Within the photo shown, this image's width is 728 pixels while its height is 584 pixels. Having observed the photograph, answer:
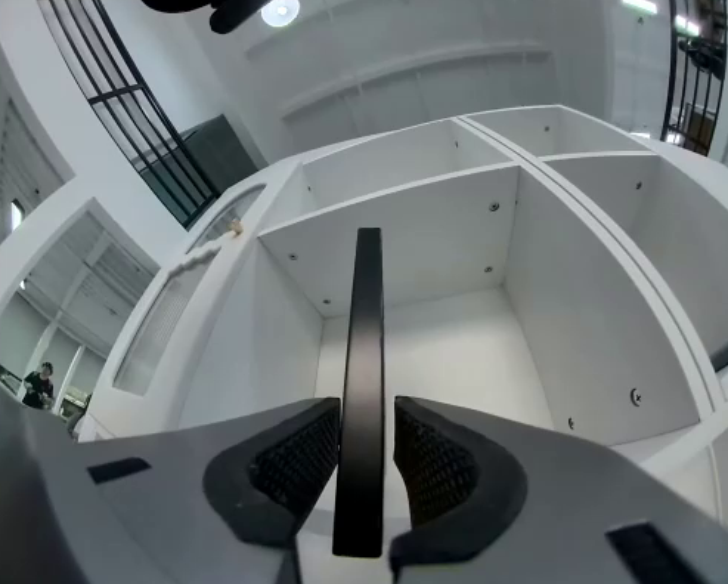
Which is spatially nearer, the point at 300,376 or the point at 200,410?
the point at 200,410

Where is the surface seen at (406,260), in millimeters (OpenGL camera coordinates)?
(71, 51, -361)

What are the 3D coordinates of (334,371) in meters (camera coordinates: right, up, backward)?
(-0.057, -0.154, -0.414)

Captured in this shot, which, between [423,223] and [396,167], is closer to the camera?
[423,223]

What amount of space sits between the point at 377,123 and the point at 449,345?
3.405 meters

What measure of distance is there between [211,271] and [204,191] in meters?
2.621

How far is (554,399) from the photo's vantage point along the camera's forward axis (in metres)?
0.233

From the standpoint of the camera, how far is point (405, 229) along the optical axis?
31.5cm

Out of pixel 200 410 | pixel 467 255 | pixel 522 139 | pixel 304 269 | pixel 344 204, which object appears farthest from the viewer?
pixel 522 139

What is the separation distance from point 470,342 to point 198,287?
42.8 cm

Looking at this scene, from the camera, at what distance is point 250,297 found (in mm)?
292

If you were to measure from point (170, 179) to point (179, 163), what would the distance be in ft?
0.765

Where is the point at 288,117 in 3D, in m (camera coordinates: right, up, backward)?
(-1.076, 2.470, -2.585)

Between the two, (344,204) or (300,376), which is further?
(300,376)

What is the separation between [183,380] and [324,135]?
140.47 inches

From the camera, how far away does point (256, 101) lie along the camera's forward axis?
2355mm

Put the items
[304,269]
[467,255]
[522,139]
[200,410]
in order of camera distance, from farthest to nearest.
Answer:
1. [522,139]
2. [304,269]
3. [467,255]
4. [200,410]

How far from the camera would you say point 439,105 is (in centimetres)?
247.2

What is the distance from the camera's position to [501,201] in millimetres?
267

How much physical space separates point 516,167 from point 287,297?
0.398 meters

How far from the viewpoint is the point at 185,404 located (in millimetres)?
166

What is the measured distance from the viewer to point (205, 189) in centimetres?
208.6

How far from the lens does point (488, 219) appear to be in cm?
29.1
